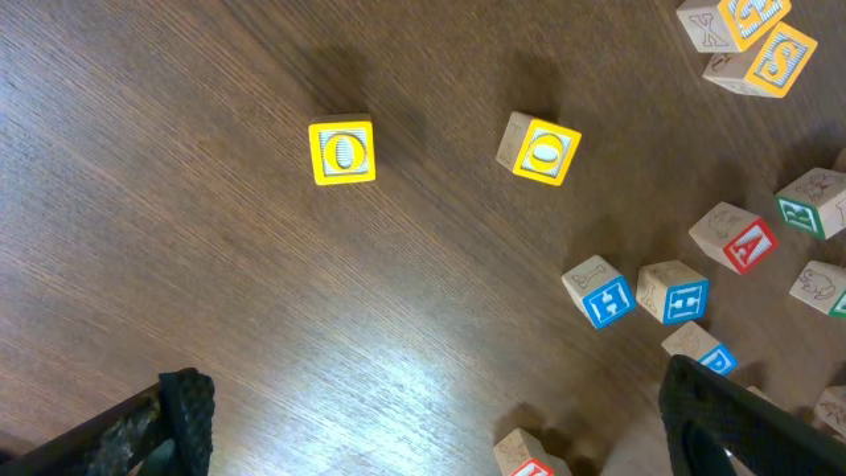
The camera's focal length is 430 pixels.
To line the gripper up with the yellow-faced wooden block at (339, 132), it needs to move 4 cm left.
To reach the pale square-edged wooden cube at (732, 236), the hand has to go right.
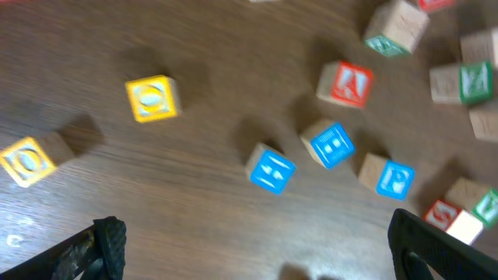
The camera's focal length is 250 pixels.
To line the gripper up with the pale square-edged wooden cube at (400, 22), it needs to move 12 cm right.
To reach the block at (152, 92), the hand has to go left.
